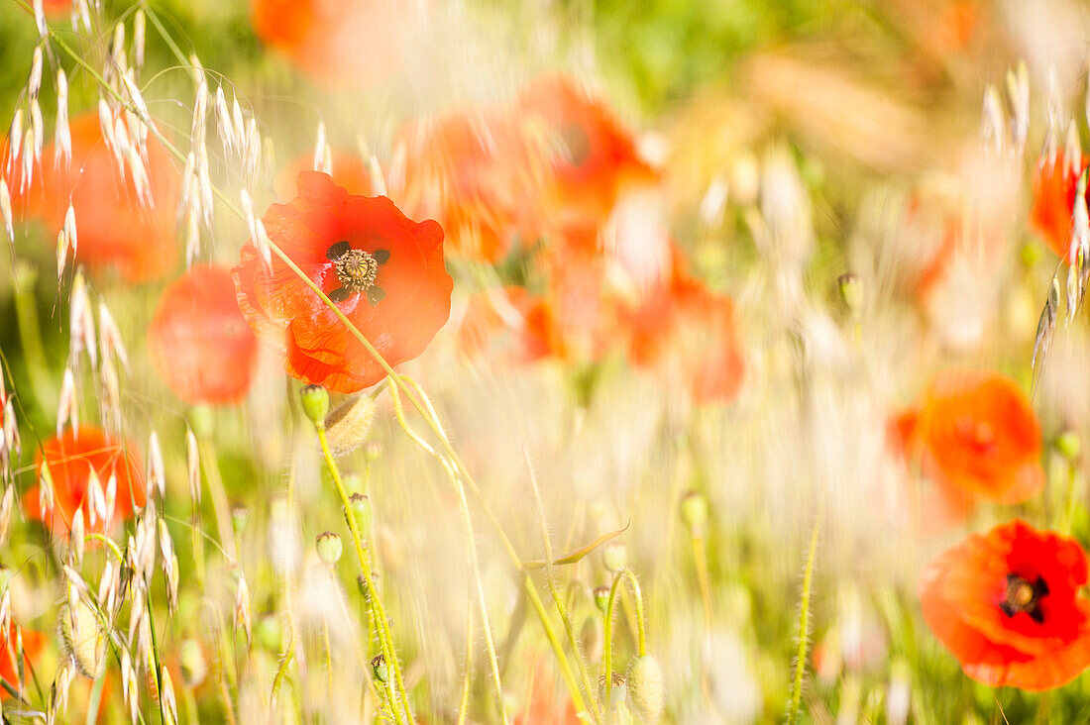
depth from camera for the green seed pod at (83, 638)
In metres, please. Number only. 0.412
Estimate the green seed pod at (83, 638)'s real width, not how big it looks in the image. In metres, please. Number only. 0.012
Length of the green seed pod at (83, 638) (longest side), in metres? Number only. 0.024
